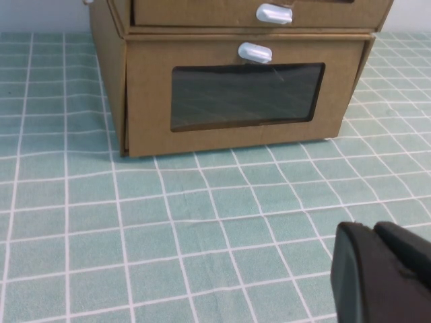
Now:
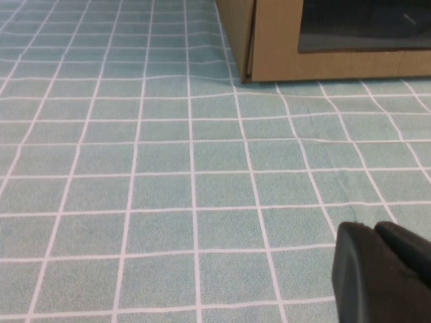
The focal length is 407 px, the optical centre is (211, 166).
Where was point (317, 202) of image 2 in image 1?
[185, 293]
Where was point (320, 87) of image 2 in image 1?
[195, 157]
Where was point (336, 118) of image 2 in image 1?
[206, 194]
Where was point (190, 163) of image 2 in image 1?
[65, 260]
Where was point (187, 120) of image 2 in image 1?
[64, 206]
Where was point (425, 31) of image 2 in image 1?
[281, 108]
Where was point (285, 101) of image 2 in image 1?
[162, 178]
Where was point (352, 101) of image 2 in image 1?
[222, 174]
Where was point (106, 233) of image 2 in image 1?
out of view
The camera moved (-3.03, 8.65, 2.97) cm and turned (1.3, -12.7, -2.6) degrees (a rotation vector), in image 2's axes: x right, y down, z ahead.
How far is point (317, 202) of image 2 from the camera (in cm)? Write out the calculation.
Match in image 1: (185, 293)
Lens distortion: small
Without the rotation = (185, 293) rotated by (-1.3, 12.7, 2.6) degrees = (270, 305)
Shift in y = 305 - 202 = 103 px
Pixels from centre = 305 - 166 = 139 px
Depth = (focal length · move down - pixels from centre · move ahead) / shift = (407 · 8.65 - 139 · 2.97) / 103 = (3520.55 - 412.83) / 103 = 3107.72 / 103 = 30.2 cm
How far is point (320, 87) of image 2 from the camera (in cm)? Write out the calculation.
Match in image 1: (195, 157)
Lens distortion: small
Without the rotation = (195, 157) rotated by (-1.3, 12.7, 2.6) degrees = (286, 168)
Shift in y = 168 - 87 = 81 px
Pixels from centre = 168 - 166 = 2 px
Depth = (focal length · move down - pixels from centre · move ahead) / shift = (407 · 8.65 - 2 · 2.97) / 81 = (3520.55 - 5.94) / 81 = 3514.61 / 81 = 43.4 cm
